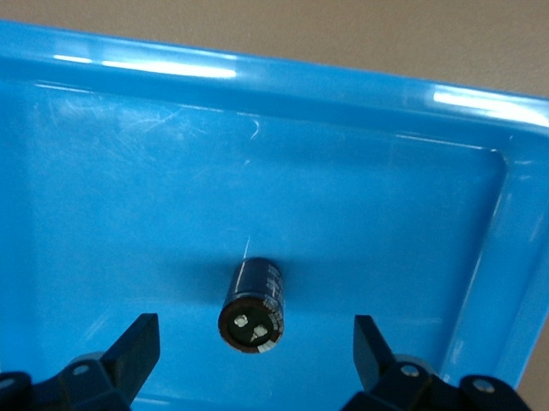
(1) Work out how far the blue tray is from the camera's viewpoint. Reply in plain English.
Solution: The camera is separated from the blue tray by 7.0 inches.
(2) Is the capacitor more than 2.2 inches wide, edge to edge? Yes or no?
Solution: No.
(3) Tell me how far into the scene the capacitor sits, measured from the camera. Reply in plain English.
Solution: The depth at the capacitor is 5.8 inches.
